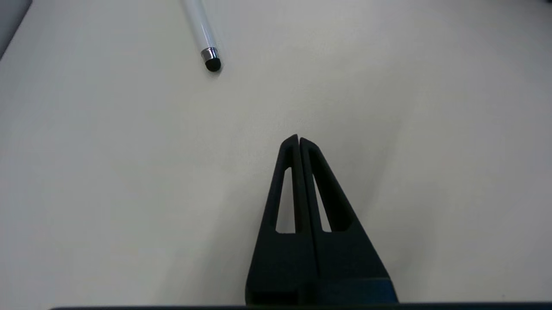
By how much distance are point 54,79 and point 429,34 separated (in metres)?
0.215

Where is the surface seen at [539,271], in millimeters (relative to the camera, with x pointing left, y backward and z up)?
(-138, -147, -60)

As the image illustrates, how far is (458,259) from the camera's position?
148 millimetres

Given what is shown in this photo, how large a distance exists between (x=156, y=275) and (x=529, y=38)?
24.5 centimetres

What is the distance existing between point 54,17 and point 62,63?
0.028 metres

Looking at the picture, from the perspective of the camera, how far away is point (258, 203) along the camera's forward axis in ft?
0.495

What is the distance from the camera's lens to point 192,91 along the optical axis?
0.509ft

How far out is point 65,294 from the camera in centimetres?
14.8

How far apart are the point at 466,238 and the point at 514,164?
0.160ft

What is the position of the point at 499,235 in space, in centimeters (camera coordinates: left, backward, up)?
(-11.8, -14.8, -4.2)

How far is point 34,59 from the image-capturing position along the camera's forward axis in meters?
0.157

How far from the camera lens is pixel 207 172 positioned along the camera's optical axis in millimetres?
152

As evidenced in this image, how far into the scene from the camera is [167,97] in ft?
0.509

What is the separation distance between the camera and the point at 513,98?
0.503 ft

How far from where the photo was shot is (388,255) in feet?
0.485

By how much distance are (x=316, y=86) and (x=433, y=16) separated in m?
0.079

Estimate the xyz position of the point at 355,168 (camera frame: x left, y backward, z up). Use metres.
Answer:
(-0.041, -0.151, -0.006)

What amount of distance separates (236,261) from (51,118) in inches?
5.17
